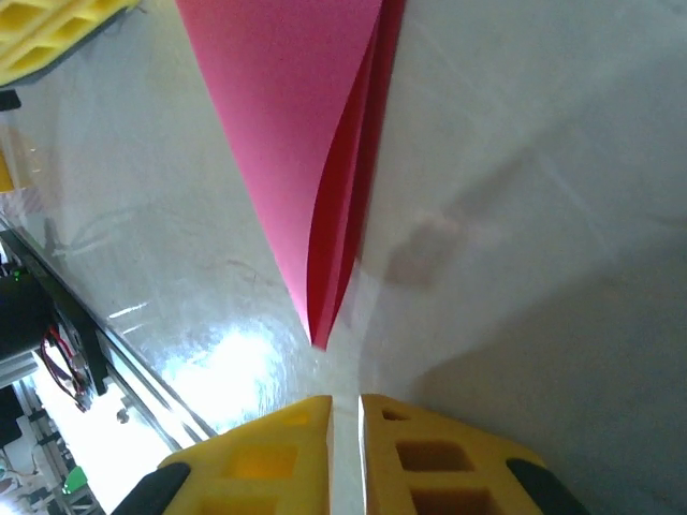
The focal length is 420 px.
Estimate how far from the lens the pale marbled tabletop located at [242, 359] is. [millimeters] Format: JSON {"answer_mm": 133}
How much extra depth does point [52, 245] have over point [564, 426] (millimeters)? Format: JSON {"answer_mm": 214}
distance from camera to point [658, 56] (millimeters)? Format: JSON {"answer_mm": 42}
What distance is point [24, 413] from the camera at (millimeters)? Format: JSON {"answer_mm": 1104}
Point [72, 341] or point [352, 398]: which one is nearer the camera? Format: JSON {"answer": "point [352, 398]"}
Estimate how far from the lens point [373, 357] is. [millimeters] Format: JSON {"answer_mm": 89}
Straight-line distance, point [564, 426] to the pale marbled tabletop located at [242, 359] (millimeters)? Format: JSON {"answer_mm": 96}
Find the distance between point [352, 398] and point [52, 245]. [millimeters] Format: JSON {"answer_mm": 267}
